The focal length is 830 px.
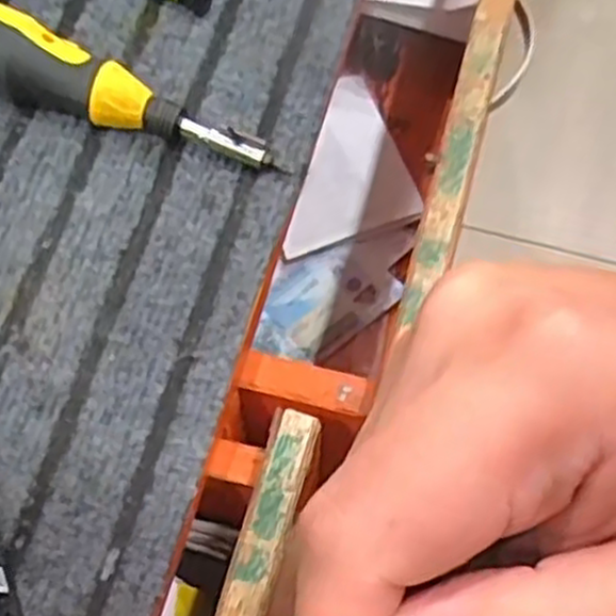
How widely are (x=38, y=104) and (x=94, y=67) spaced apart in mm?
32

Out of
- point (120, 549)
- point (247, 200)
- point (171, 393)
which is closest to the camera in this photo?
point (120, 549)

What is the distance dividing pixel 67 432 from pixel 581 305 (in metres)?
0.229

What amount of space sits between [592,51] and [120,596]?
146.2 cm

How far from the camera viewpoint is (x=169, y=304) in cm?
34.8

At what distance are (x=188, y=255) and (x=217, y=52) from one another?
11.3 cm

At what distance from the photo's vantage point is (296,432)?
0.326 m

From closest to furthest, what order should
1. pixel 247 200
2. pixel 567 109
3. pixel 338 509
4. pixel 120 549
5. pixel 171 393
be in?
1. pixel 338 509
2. pixel 120 549
3. pixel 171 393
4. pixel 247 200
5. pixel 567 109

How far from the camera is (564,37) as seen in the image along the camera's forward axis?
4.985 feet

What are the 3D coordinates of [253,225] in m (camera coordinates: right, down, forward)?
(-0.024, -0.033, 0.368)

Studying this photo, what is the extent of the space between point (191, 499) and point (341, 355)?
0.817ft

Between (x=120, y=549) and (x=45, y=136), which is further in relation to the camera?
(x=45, y=136)

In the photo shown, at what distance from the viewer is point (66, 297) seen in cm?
34.8

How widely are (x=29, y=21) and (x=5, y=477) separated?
19.4 centimetres

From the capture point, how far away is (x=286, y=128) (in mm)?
393

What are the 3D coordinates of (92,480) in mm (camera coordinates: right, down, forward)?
(-82, 66, 311)

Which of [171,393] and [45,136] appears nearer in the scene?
[171,393]

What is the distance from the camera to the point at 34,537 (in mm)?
300

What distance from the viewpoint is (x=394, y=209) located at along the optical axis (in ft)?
1.923

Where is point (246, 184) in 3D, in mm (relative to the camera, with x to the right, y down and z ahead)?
(-27, -51, 378)

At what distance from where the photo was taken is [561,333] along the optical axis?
0.453ft

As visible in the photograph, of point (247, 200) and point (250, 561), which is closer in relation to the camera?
point (250, 561)

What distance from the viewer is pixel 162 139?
1.262 ft
